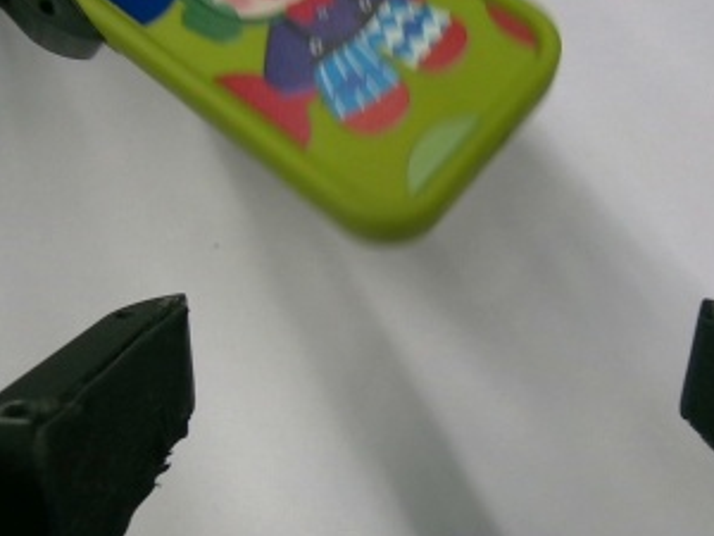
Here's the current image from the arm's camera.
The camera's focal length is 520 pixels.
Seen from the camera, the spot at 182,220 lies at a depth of 21.0 centimeters.
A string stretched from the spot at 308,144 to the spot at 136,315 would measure 5.3 centimeters.
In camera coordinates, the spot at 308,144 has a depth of 11.2 centimeters.
